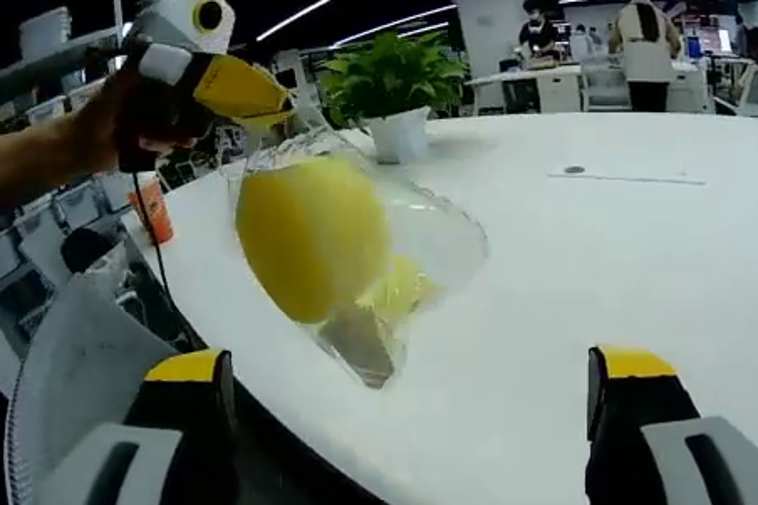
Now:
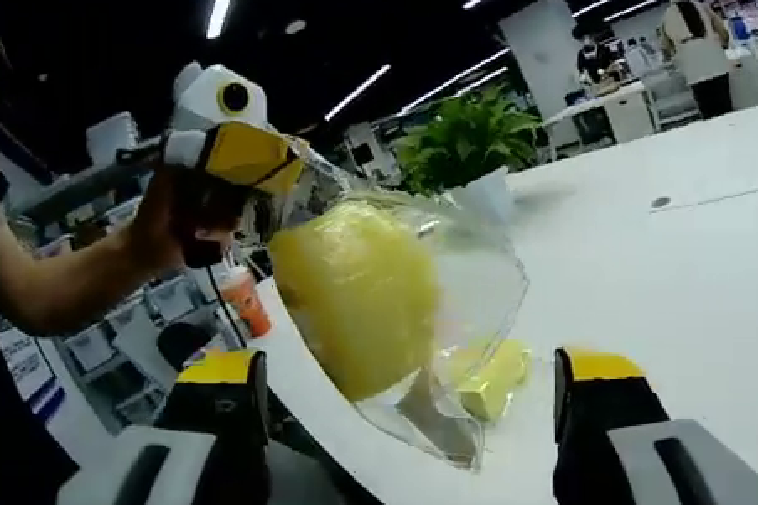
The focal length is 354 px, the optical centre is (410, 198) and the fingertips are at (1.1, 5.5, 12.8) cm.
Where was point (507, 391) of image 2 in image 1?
[408, 314]
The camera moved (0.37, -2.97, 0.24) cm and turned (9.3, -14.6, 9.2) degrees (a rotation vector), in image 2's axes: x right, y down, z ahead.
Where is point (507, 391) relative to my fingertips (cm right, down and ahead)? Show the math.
Match in image 1: (408, 314)
Lens distortion: too large to triangulate
Depth by eye ≈ 29.6 cm
Right of the camera ≈ 9.3 cm
Down from the camera ≈ 18.7 cm
Offset = (right, down, depth) - fingertips = (9.3, 18.7, 29.6) - (1.1, 5.5, 12.8) = (8.2, 13.2, 16.8) cm
Between the fingers? no
